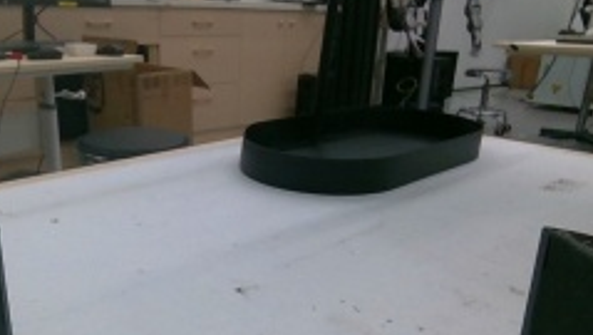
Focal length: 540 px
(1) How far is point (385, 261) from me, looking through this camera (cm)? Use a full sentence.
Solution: Point (385, 261) is at a depth of 32.8 cm.
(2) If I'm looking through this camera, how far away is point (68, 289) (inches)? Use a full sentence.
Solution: The distance between the lens and point (68, 289) is 10.3 in.
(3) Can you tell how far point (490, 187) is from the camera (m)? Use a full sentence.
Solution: The estimated depth of point (490, 187) from the camera is 0.497 m.
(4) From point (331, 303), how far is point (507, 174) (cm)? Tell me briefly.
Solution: Straight-line distance, point (331, 303) to point (507, 174): 33.0 cm.
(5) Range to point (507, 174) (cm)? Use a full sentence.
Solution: In this image, the depth of point (507, 174) is roughly 54.5 cm.
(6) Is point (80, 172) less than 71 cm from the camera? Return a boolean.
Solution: true
